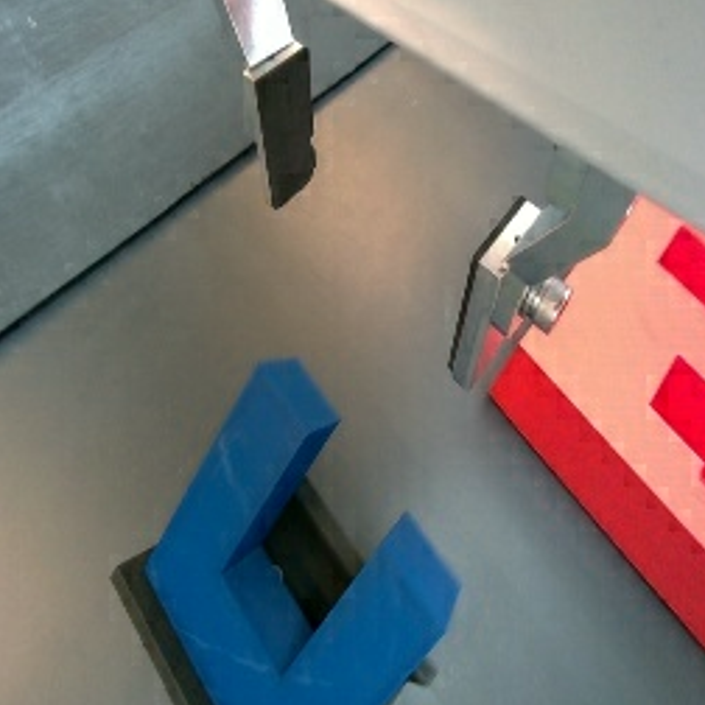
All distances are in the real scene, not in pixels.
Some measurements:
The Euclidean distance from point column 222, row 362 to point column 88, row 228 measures 4 inches.
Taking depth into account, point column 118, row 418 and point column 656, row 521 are 12 inches apart.
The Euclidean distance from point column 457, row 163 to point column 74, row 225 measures 11 inches.
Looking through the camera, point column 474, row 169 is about 14 inches away.
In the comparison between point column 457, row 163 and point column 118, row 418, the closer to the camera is point column 118, row 418.
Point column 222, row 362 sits 11 inches from the camera.
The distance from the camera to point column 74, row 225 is 11 inches.
